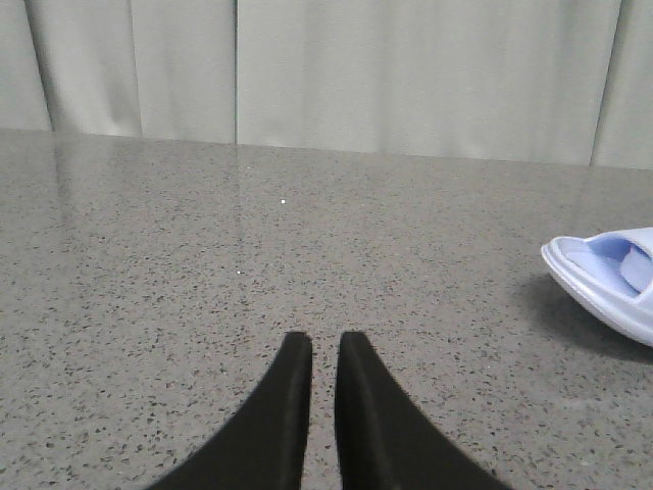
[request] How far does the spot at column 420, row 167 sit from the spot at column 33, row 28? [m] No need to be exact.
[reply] It comes to 0.48 metres.
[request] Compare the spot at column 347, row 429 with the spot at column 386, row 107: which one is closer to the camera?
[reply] The spot at column 347, row 429, I think.
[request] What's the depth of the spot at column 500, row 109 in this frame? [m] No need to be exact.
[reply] It's roughly 0.60 metres from the lens.
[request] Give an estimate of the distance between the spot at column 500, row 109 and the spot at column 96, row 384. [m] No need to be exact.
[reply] approx 0.53 metres
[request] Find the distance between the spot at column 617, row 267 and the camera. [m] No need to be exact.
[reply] Somewhere near 0.29 metres.
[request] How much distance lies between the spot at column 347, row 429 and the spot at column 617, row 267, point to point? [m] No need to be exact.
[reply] That's roughly 0.26 metres.
